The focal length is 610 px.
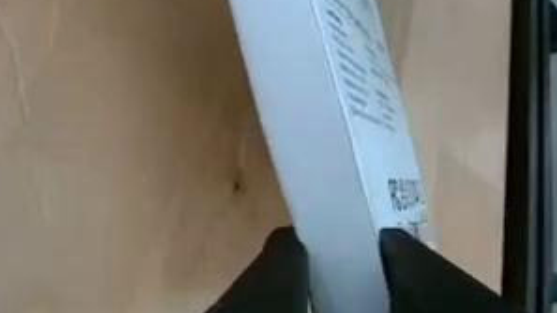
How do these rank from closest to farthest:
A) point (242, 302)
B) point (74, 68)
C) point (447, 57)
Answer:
point (242, 302) < point (74, 68) < point (447, 57)

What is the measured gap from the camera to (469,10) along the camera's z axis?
25.1 cm

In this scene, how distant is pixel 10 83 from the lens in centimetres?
11.2

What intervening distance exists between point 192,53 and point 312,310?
2.92 inches

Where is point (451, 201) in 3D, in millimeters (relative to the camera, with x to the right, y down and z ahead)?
(58, 15, 207)

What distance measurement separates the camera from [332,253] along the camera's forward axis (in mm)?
93

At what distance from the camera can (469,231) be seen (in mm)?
212

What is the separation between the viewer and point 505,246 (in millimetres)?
234

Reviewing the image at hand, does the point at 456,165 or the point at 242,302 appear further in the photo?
the point at 456,165

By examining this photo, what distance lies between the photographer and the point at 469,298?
0.076 m

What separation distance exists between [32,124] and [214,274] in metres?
0.050

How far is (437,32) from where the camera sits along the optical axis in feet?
0.747

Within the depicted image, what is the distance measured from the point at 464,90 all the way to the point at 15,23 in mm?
168

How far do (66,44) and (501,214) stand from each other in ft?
0.568

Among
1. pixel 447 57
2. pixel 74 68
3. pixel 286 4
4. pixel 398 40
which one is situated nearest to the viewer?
pixel 286 4

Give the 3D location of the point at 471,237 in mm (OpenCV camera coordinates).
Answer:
(67, 28, 212)

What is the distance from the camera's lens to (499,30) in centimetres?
26.7

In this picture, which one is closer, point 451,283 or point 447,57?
point 451,283

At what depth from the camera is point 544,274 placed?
233 millimetres

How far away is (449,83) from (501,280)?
0.076 metres

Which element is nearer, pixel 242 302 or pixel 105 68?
pixel 242 302

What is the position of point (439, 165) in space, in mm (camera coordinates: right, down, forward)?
(55, 3, 207)
